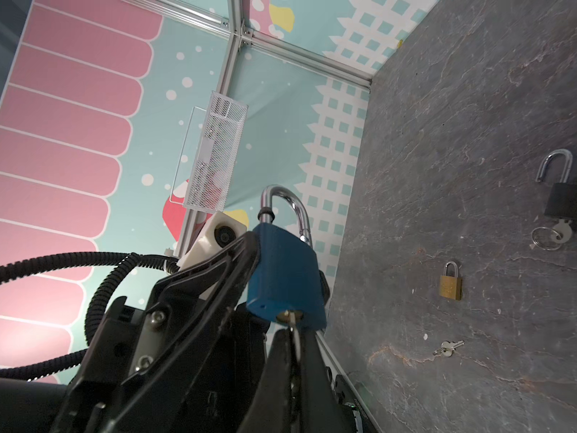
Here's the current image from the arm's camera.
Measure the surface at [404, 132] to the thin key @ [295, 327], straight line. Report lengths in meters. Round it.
0.48 m
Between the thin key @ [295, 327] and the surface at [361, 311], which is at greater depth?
the surface at [361, 311]
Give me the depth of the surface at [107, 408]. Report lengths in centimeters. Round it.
10 cm
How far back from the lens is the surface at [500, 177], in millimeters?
263 mm
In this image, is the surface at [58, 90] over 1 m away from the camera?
nope
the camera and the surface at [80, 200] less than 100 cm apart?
yep
